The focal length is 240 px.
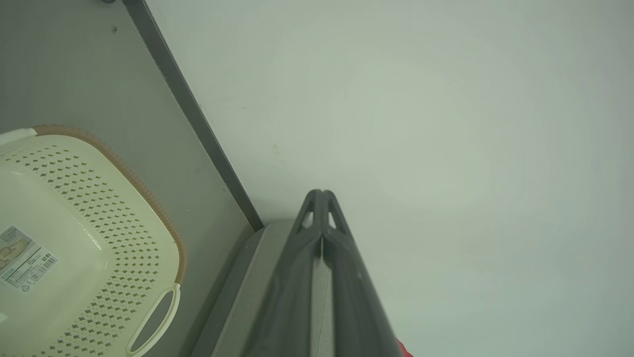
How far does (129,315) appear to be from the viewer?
0.373 meters

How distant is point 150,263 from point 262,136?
35.4cm

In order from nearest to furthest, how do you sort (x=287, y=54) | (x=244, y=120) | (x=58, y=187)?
(x=58, y=187) < (x=287, y=54) < (x=244, y=120)

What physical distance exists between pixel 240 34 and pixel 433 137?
461 millimetres

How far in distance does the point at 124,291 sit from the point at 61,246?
0.396 feet

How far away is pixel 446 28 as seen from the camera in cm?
42.3

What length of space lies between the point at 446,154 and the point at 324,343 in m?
0.513

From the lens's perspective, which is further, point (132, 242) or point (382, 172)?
point (382, 172)

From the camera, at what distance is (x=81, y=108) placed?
418 mm

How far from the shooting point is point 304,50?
18.38 inches

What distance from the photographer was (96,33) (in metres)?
0.448

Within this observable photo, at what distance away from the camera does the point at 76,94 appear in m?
0.413

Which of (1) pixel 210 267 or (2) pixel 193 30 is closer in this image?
(2) pixel 193 30

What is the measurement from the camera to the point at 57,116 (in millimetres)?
382

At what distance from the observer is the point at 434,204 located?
63.3cm

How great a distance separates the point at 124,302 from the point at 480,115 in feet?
2.525

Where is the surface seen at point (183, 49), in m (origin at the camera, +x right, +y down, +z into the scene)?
(-0.283, -0.292, 0.493)

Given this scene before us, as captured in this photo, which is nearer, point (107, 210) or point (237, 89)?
point (107, 210)

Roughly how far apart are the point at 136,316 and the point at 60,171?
9.52 inches

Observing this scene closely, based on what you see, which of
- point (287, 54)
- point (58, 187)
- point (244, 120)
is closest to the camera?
point (58, 187)

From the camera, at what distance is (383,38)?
1.407 feet

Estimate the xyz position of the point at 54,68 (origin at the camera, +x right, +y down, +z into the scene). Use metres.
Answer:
(-0.453, -0.207, 0.382)

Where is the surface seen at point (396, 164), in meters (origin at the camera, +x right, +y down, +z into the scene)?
(0.191, -0.059, 0.588)
